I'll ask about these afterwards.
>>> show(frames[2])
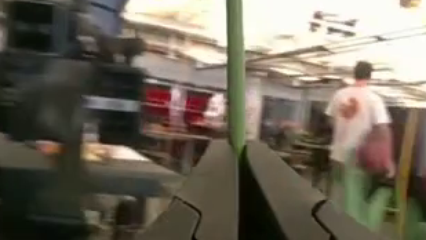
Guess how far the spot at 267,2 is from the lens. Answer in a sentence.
Seen from the camera, the spot at 267,2 lies at a depth of 3.84 meters.
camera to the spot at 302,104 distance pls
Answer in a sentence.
Relative to the camera, the spot at 302,104 sits at a depth of 4.57 meters.
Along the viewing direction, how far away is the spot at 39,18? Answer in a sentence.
The range from the camera to the spot at 39,18 is 0.35 meters.
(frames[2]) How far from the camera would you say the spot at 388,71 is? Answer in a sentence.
The spot at 388,71 lies at roughly 4.02 meters from the camera.
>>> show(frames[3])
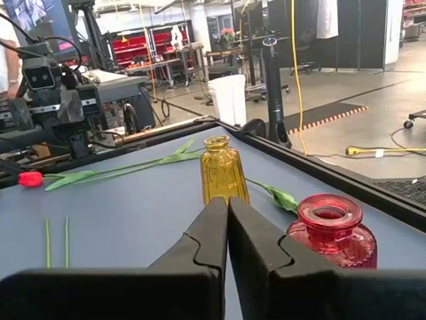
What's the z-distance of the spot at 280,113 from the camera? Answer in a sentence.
The depth of the spot at 280,113 is 2.91 meters.
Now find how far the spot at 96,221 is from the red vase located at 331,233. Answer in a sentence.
The vector from the red vase located at 331,233 to the spot at 96,221 has a length of 0.39 meters.
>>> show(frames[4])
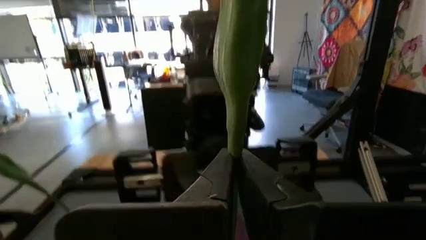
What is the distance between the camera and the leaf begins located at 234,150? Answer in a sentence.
The range from the camera to the leaf begins located at 234,150 is 0.10 meters.
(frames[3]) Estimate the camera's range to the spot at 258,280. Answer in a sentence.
Measured from the camera, the spot at 258,280 is 0.07 meters away.
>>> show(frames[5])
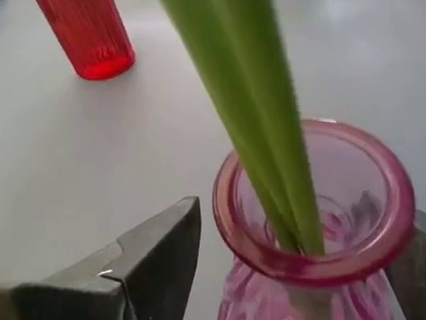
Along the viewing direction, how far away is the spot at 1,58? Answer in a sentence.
The distance from the camera to the spot at 1,58 comes out to 0.34 meters.
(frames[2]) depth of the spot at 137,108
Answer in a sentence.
Relative to the camera, the spot at 137,108 sits at a depth of 0.36 meters.
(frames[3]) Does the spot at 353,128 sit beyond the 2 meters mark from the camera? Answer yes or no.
Yes.
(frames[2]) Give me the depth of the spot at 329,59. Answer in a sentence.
From the lens, the spot at 329,59 is about 4.14 meters away.
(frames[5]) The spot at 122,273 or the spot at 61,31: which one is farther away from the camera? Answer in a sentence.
Checking the spot at 122,273 against the spot at 61,31, the farther from the camera turns out to be the spot at 61,31.
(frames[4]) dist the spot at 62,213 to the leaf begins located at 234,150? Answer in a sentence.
The leaf begins located at 234,150 lie at a distance from the spot at 62,213 of about 0.54 meters.
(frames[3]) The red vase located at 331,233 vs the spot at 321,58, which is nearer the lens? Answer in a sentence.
Comparing how far the red vase located at 331,233 and the spot at 321,58 are from the camera, the nearer is the red vase located at 331,233.
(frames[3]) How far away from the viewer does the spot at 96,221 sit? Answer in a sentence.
Relative to the camera, the spot at 96,221 sits at a depth of 0.45 meters.
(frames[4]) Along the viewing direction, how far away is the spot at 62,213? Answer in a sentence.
The depth of the spot at 62,213 is 0.46 meters.
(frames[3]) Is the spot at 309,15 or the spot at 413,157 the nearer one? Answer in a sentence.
Of the spot at 309,15 and the spot at 413,157, the lower depth value goes to the spot at 413,157.
